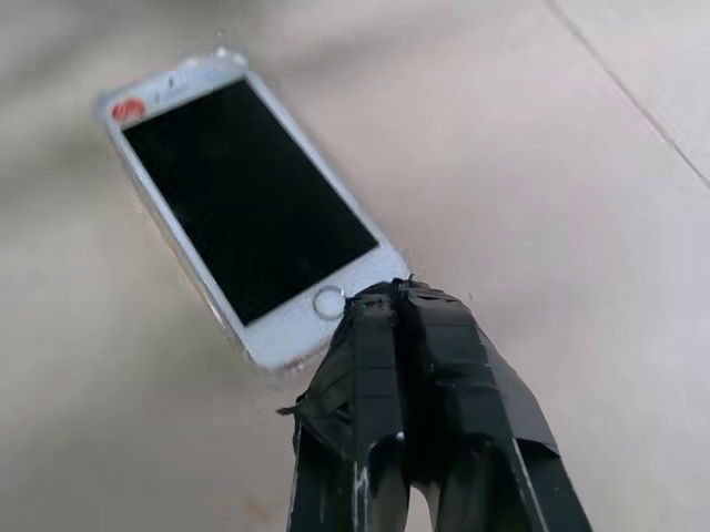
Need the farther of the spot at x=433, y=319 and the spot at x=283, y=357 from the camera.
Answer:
spot at x=283, y=357
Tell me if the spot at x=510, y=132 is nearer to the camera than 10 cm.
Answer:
No
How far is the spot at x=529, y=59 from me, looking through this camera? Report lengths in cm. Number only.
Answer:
19.2
